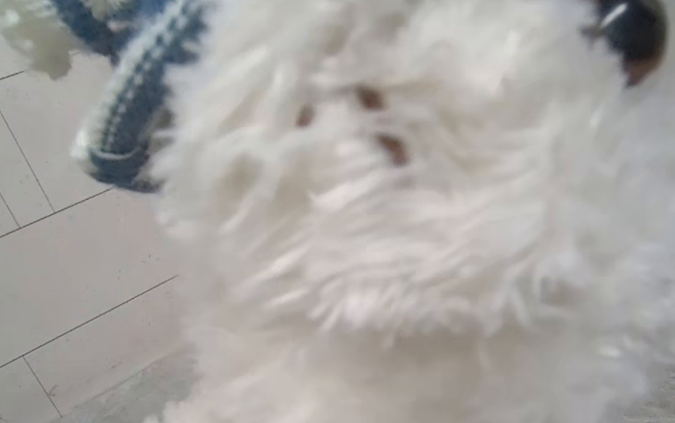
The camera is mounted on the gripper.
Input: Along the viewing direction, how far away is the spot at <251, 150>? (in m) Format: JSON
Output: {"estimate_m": 0.065}
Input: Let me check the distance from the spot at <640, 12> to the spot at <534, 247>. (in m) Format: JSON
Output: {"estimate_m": 0.038}
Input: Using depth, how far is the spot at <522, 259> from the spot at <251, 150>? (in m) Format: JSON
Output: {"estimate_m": 0.036}
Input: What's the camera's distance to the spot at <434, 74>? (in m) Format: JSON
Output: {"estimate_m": 0.066}
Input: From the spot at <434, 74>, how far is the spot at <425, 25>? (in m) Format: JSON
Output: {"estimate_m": 0.006}
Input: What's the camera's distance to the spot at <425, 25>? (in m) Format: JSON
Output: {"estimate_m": 0.068}
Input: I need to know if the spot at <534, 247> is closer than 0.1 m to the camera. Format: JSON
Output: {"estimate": true}
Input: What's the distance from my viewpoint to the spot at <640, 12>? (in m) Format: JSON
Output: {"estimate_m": 0.078}
